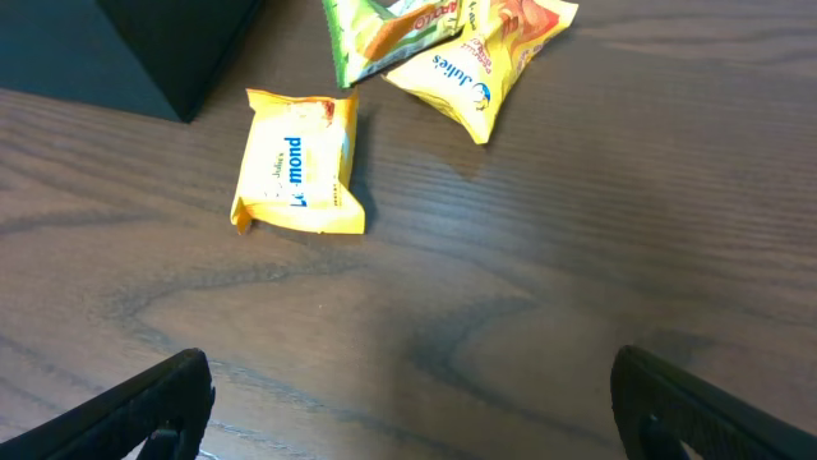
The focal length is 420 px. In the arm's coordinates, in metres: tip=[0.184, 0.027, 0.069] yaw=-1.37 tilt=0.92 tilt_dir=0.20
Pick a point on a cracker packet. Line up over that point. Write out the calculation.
Cracker packet: at (381, 33)
Where the gripper would land: (405, 411)
Gap right in the picture ≈ -0.014 m
Gap up in the picture ≈ 0.187 m
Picture right, in the arm's axes = (cos(yaw), sin(yaw)) = (cos(-1.37), sin(-1.37)) = (0.199, -0.980)
Picture up, in the arm's axes = (-sin(yaw), cos(yaw)) = (0.980, 0.199)
Move = gap right × picture right + gap up × picture up = -0.014 × (0.199, -0.980) + 0.187 × (0.980, 0.199) = (0.180, 0.051) m
Target = tip + move = (0.184, 0.027) + (0.180, 0.051) = (0.364, 0.078) m
Length of the move = √(0.180² + 0.051²) = 0.187 m
Lined up before the move (within 0.02 m)? 0.187 ≥ 0.02, so no
